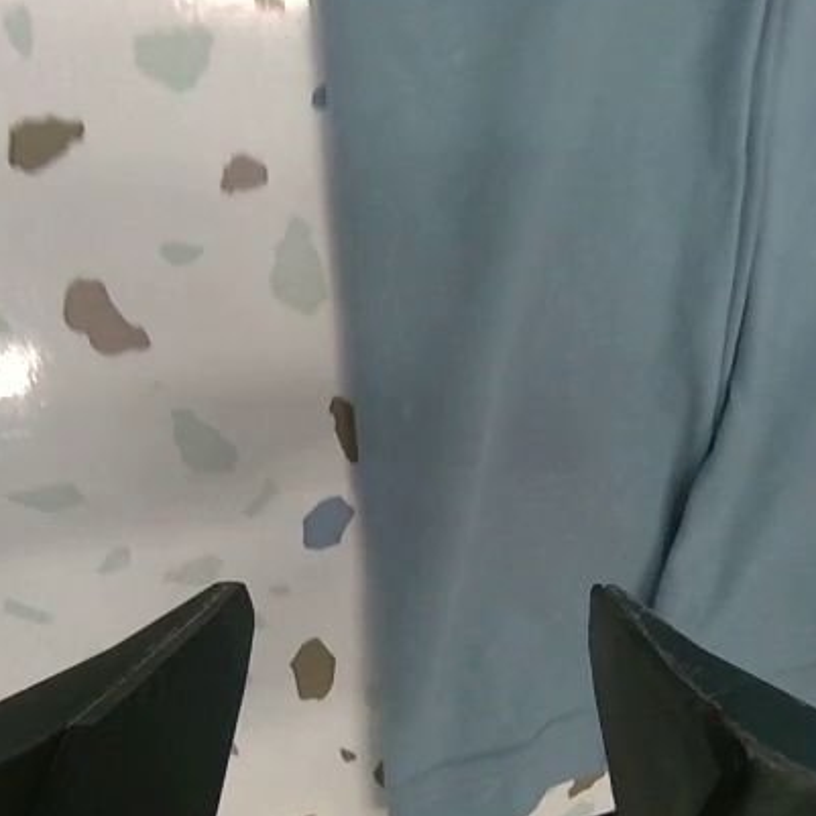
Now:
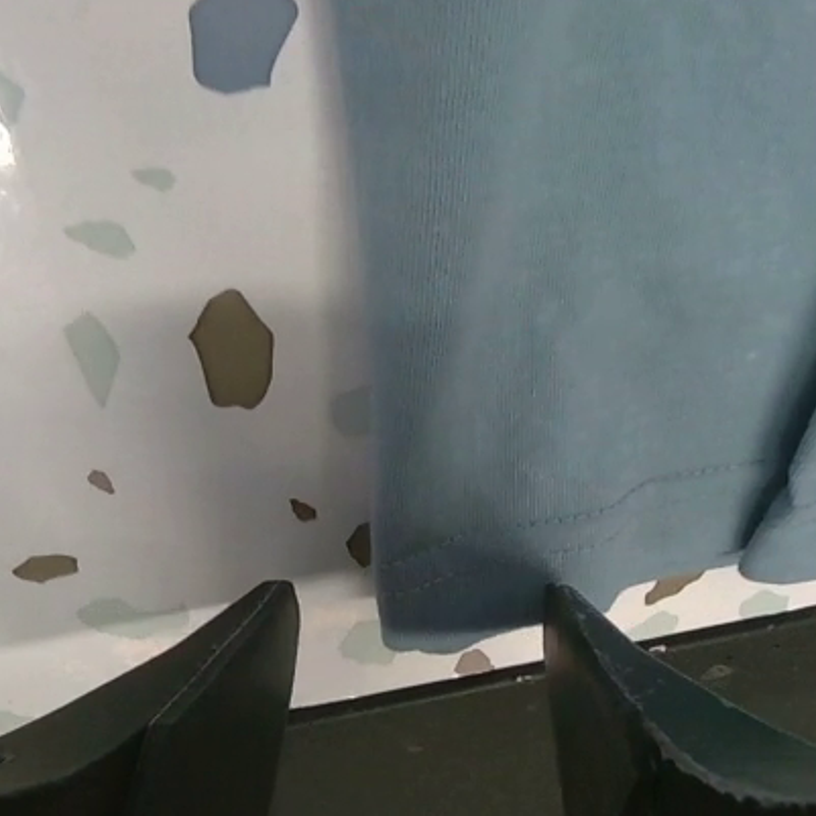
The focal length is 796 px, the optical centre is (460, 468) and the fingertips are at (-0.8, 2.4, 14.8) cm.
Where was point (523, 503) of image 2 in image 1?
[476, 743]
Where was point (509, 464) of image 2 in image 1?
[466, 720]
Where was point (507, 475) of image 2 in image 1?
[465, 726]
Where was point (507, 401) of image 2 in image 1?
[467, 680]
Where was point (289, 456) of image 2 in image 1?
[341, 723]
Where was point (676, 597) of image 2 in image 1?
[589, 791]
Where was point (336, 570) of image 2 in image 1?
[366, 792]
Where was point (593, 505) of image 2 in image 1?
[518, 742]
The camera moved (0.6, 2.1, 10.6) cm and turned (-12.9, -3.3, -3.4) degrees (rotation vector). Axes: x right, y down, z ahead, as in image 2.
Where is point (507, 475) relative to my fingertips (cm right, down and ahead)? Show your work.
In image 1: (465, 726)
Lens distortion: small
With the camera's turn undone = (465, 726) rotated by (12.9, 3.3, 3.4) degrees = (500, 540)
Disparity in y = 540 - 475 = 65 px
Pixels from centre = 540 - 468 = 72 px
Depth = (focal length * move down - pixels from centre * move ahead) / disparity = (796 * 2.1 - 72 * 10.6) / 65 = (1671.6 - 763.2) / 65 = 908.4 / 65 = 14.0 cm
Right of the camera = (x - centre x) * depth / focal length = (507 - 460) * 14.0 / 796 = 0.8 cm
Down from the camera = (y - centre y) * depth / focal length = (475 - 468) * 14.0 / 796 = 0.1 cm
From the fingertips = (right, down, depth) - fingertips = (0.8, 0.1, 14.0) - (-0.8, 2.4, 14.8) = (1.6, -2.3, -0.8) cm
Between the fingers? no
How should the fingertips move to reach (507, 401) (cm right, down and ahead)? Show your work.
In image 1: (467, 680)
Lens distortion: small
With the camera's turn undone = (467, 680) rotated by (12.9, 3.3, 3.4) degrees = (505, 498)
Disparity in y = 498 - 401 = 97 px
Pixels from centre = 498 - 468 = 30 px
Depth = (focal length * move down - pixels from centre * move ahead) / disparity = (796 * 2.1 - 30 * 10.6) / 97 = (1671.6 - 318) / 97 = 1353.6 / 97 = 14.0 cm
Right of the camera = (x - centre x) * depth / focal length = (507 - 460) * 14.0 / 796 = 0.8 cm
Down from the camera = (y - centre y) * depth / focal length = (401 - 468) * 14.0 / 796 = -1.2 cm
From the fingertips = (right, down, depth) - fingertips = (0.8, -1.2, 14.0) - (-0.8, 2.4, 14.8) = (1.6, -3.6, -0.8) cm
Between the fingers? no
